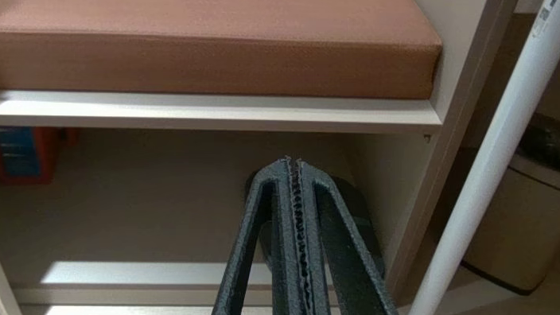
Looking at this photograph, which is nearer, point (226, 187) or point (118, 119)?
point (118, 119)

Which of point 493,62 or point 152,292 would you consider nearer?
point 493,62

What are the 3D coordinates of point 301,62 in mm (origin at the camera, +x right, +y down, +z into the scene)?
(26, -127, 716)

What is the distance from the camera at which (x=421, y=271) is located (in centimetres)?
101.9

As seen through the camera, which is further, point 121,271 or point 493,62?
point 121,271

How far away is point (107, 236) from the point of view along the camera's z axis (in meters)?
0.984

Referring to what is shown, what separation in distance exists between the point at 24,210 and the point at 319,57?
0.688 m

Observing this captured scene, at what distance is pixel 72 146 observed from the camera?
3.826 ft

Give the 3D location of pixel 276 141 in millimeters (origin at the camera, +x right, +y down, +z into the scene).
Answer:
(-12, -35, 1230)

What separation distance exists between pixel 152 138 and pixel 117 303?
42.3 centimetres

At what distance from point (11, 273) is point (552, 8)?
0.913 metres

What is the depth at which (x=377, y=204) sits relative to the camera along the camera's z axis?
993mm

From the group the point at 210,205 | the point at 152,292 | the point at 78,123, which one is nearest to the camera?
the point at 78,123

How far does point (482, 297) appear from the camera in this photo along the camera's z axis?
3.399ft

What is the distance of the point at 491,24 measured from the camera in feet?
2.111

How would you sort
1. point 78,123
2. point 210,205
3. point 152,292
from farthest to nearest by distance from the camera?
point 210,205 > point 152,292 > point 78,123

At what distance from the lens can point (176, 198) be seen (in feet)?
3.531

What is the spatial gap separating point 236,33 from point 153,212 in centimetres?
48.8

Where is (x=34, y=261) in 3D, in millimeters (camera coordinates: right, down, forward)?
(-461, 193, 921)

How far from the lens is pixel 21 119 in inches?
26.50

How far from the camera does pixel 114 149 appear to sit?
1171 mm

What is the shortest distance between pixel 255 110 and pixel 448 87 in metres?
0.257

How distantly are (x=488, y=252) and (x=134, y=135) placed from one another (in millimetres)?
813
